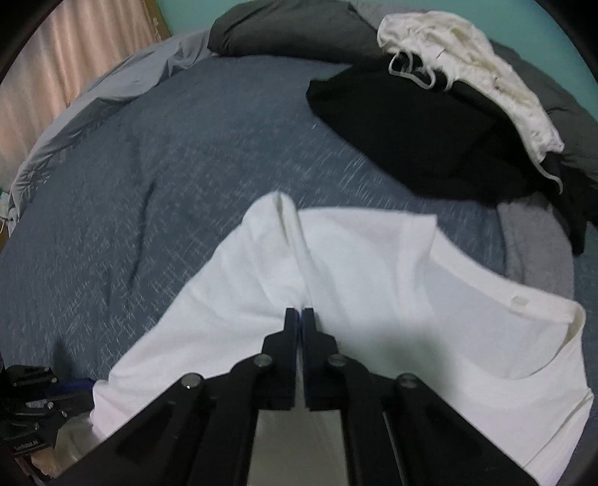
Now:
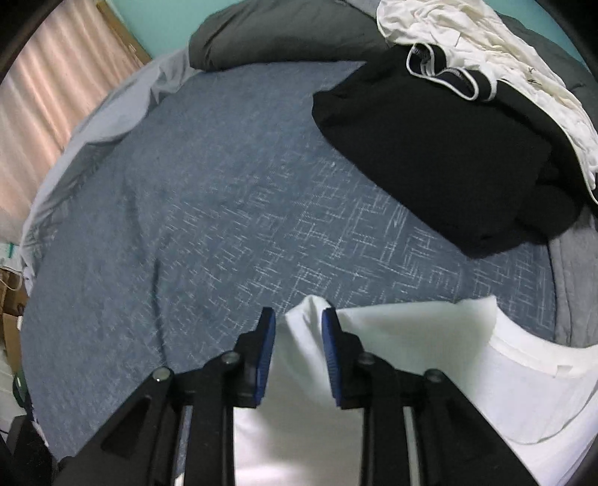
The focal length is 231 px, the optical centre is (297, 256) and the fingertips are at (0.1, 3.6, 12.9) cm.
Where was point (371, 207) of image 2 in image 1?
[337, 153]
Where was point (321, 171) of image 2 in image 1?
[303, 129]
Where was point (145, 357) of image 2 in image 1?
[121, 254]
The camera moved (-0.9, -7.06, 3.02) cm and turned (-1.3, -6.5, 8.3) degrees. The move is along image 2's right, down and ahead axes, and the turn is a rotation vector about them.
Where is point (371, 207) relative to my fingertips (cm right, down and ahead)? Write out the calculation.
In image 1: (337, 153)
Lens distortion: too large to triangulate
Depth ~ 16.2 cm
Right of the camera ~ 5.4 cm
Down from the camera ~ -3.6 cm
Offset = (right, down, depth) - fingertips = (5.4, -3.6, 16.2) - (0.1, 3.6, 12.9) = (5.3, -7.2, 3.3) cm
Between the fingers? no
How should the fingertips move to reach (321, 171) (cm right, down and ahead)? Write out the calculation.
In image 1: (303, 129)
Lens distortion: too large to triangulate
Depth ~ 19.4 cm
Right of the camera ~ 2.1 cm
Down from the camera ~ -7.5 cm
Offset = (right, down, depth) - fingertips = (2.1, -7.5, 19.4) - (0.1, 3.6, 12.9) = (2.0, -11.1, 6.5) cm
Between the fingers? no
